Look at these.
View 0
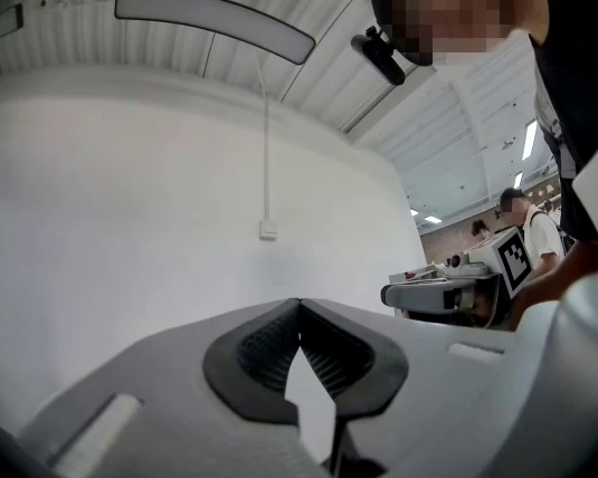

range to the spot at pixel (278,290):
81.3 cm
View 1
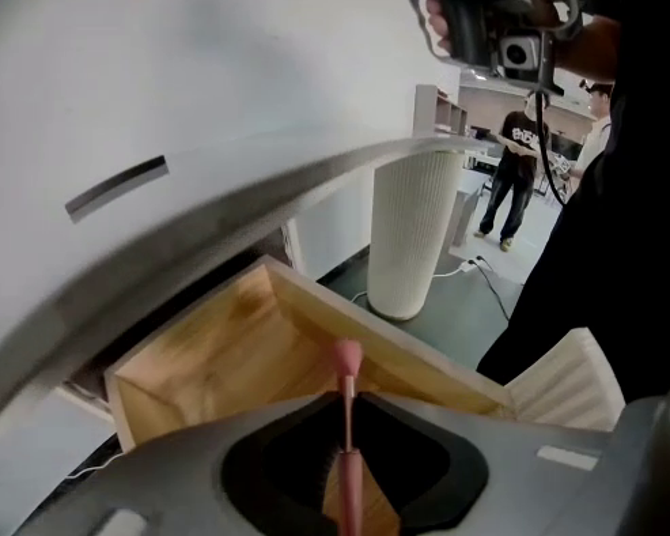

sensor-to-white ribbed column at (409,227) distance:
63.9 cm
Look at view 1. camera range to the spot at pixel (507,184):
169.8 cm
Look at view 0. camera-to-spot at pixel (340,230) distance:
116.3 cm
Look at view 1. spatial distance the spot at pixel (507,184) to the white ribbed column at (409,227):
203.3 cm
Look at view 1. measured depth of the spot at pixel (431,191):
54.3 cm
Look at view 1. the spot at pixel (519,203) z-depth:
161.3 cm
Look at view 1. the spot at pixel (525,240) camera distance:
194.6 cm
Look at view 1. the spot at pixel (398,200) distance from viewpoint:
60.9 cm
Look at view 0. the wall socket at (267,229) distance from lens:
82.5 cm
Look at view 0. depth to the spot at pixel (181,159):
70.5 cm
